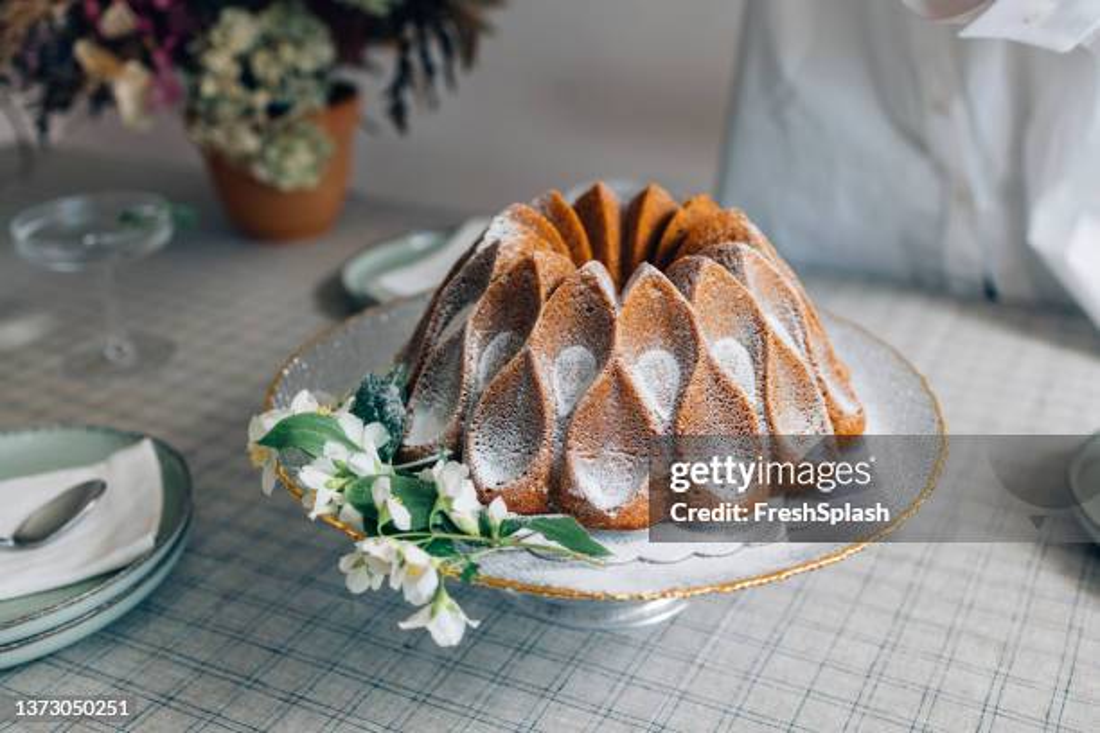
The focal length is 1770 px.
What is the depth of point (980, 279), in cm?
124.0
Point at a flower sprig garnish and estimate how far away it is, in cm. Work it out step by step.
Position in the image: (399, 502)
Edges: (266, 412), (597, 559)
Size in the image = √((597 − 266)² + (559 − 412)²) = 362 px
True size ≈ 16.9 cm
Distance from the camera = focal length × true size / size in the image = 1770 × 16.9 / 362 = 82.6 cm
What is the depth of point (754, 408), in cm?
87.3
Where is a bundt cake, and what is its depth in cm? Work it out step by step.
Position in the image: (615, 349)
Edges: (410, 381), (820, 320)
Size in the image = √((820 − 410)² + (381 − 320)²) = 415 px
True size ≈ 20.5 cm
Distance from the camera = focal length × true size / size in the image = 1770 × 20.5 / 415 = 87.4 cm
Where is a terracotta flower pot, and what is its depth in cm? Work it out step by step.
Position in the image: (292, 203)
Edges: (234, 225), (358, 119)
Size in the image = √((358 − 234)² + (225 − 119)²) = 163 px
True size ≈ 12.1 cm
Distance from the camera = focal length × true size / size in the image = 1770 × 12.1 / 163 = 131.4 cm
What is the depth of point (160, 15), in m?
1.201
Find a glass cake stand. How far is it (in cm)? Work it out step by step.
Position in the image: (637, 561)
Edges: (265, 405), (901, 518)
Size in the image = √((901 − 265)² + (518 − 405)²) = 646 px
True size ≈ 33.0 cm
Distance from the camera = focal length × true size / size in the image = 1770 × 33.0 / 646 = 90.4 cm
